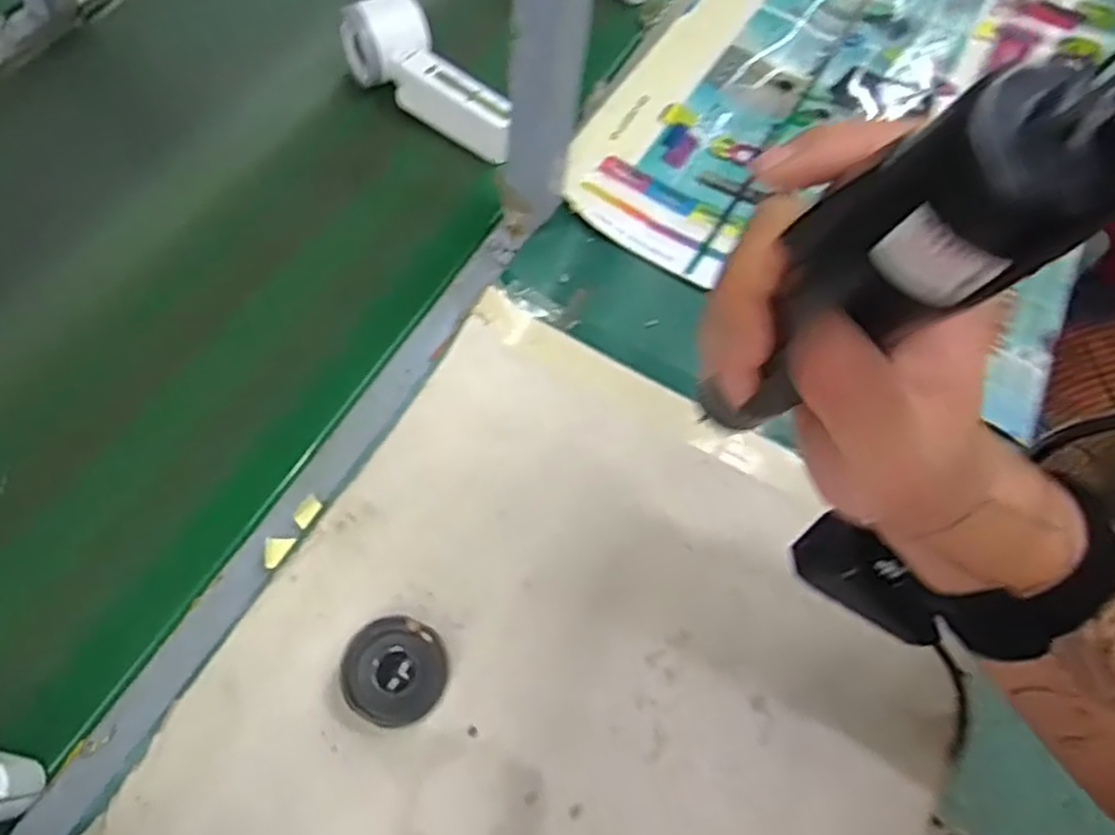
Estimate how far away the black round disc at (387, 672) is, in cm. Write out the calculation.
Endpoints: (394, 615), (394, 729)
Real span ≈ 5.4 cm
Span in pixels = 729 − 615 = 114 px
Focal length ≈ 770 px
Distance = focal length × real span ÷ span in pixels = 770 × 5.4 ÷ 114 = 36.5 cm
